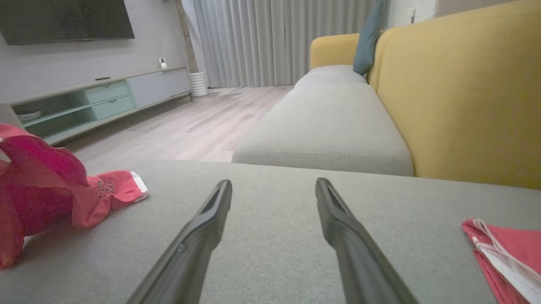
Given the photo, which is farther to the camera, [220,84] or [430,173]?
[220,84]

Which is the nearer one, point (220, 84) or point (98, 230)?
point (98, 230)

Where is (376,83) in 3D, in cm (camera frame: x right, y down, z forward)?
(72.7, -58.5, 141.3)

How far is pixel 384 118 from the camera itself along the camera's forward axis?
2.612 feet

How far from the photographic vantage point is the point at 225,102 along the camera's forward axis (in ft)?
9.563

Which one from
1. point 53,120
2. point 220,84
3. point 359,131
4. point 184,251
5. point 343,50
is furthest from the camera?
point 220,84

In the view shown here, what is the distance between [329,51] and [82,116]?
8.907 feet

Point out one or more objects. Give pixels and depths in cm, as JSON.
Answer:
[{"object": "yellow upholstered backrest", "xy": [460, 93], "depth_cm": 42.3}]

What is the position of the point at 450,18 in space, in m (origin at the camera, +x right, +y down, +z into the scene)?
(0.514, -0.430, 0.562)

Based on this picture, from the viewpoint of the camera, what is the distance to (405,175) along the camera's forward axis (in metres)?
0.578

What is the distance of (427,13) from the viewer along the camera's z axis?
139.9cm

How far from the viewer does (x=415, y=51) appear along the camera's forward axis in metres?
0.692

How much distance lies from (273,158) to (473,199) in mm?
467

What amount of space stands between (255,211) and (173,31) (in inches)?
149.38

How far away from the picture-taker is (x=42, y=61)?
5.645 ft

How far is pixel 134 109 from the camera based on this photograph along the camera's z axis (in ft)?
7.435

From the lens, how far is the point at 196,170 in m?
0.511

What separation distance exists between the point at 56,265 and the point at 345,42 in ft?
9.358
